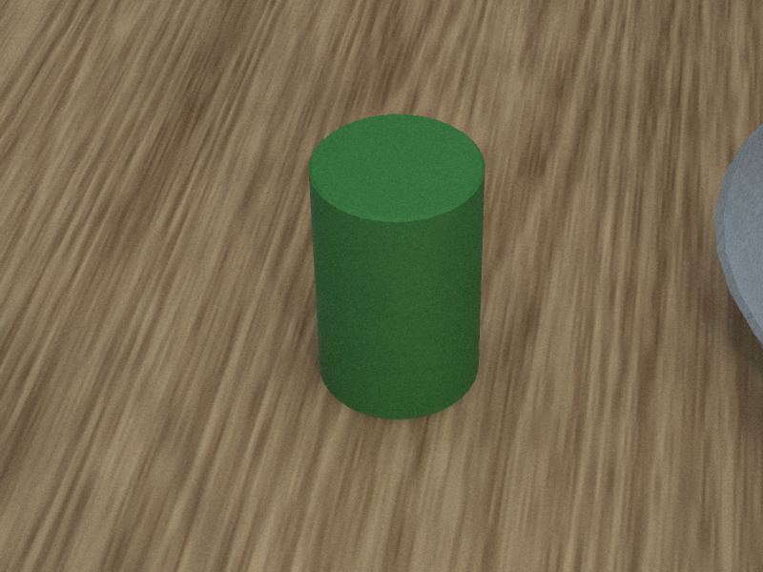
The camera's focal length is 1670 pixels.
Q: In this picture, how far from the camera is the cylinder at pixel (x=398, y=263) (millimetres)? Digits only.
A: 518
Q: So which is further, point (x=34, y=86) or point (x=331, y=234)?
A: point (x=34, y=86)
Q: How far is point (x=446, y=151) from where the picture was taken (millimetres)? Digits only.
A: 532
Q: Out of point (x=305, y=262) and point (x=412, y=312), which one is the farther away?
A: point (x=305, y=262)
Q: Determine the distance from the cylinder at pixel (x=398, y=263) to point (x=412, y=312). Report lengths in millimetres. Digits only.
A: 21
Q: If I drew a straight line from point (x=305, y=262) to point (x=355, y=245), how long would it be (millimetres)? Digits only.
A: 112
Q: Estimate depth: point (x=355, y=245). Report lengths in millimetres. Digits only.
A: 518
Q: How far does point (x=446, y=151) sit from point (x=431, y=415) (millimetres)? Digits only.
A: 93
